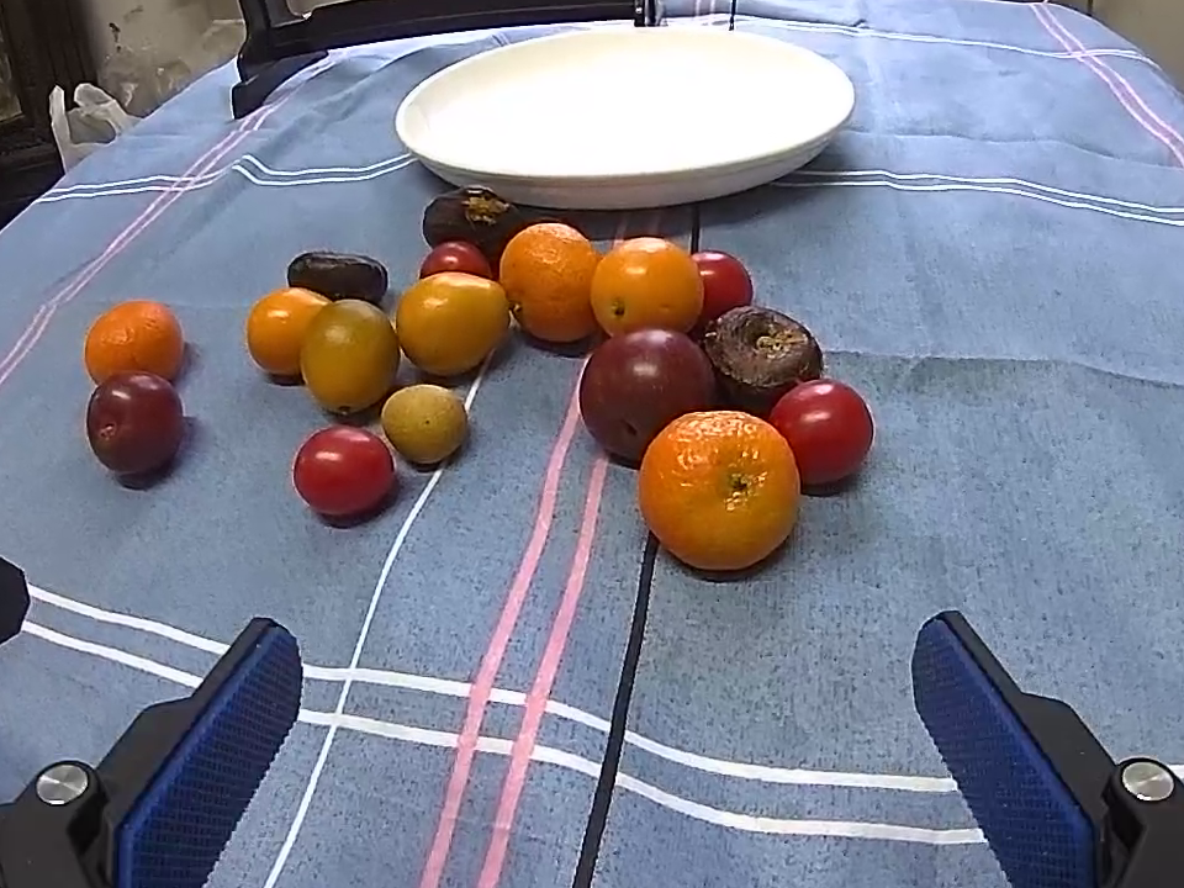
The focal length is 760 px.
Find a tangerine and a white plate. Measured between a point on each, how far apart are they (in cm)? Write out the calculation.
Tangerine: pixel (719, 472), depth ~ 19.0 cm
White plate: pixel (623, 116), depth ~ 43.1 cm
Difference in the image plane ~ 19.1 cm
Depth difference = 43.1 - 19.0 = 24.1 cm
Total distance = sqrt(difference in the image plane**2 + depth difference**2) = sqrt(19.1**2 + 24.1**2) = 30.8 cm
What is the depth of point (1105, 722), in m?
0.149
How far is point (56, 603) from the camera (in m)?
0.204
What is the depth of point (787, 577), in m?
0.198
